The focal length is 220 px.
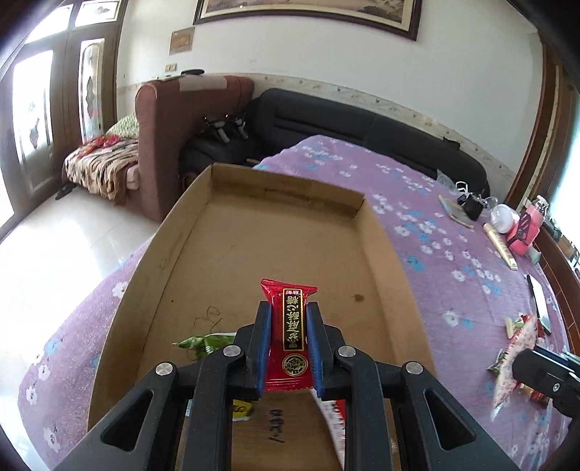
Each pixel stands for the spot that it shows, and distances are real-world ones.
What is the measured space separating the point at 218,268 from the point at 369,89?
67.87 inches

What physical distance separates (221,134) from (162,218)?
633mm

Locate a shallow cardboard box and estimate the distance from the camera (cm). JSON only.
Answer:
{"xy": [276, 232], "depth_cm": 23.6}

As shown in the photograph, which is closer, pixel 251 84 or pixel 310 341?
pixel 310 341

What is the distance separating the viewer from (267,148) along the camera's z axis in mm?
1420

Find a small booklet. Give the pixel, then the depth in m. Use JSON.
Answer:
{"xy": [455, 212], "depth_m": 0.420}

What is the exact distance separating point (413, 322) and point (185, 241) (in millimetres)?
214

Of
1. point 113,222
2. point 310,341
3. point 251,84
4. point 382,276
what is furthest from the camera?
point 251,84

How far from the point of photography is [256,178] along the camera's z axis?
0.861 ft

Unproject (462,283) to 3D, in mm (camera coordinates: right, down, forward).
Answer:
(252, 48, 244)

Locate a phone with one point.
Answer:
(540, 308)

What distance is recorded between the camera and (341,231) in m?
0.264

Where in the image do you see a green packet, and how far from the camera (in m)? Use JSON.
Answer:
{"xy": [205, 342], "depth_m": 0.125}

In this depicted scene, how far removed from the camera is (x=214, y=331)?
14.4 centimetres

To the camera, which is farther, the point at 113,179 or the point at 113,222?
the point at 113,222

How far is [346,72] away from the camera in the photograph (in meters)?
1.211

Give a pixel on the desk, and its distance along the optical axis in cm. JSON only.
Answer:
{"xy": [435, 232], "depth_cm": 32.6}

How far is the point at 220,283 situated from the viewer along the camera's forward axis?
0.576 feet

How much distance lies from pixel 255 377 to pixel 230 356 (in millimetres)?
13

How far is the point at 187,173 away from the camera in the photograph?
1167 millimetres

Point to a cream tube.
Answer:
(502,246)

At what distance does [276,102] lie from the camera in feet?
4.329

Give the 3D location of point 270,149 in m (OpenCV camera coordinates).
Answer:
(-0.108, -0.687, 1.412)
